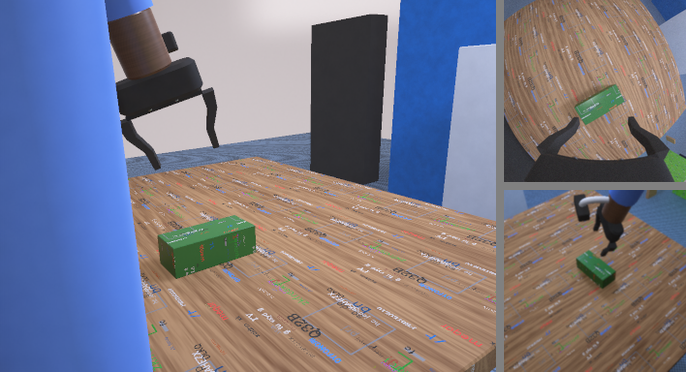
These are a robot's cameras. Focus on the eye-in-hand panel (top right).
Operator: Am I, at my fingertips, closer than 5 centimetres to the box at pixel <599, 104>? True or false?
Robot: false
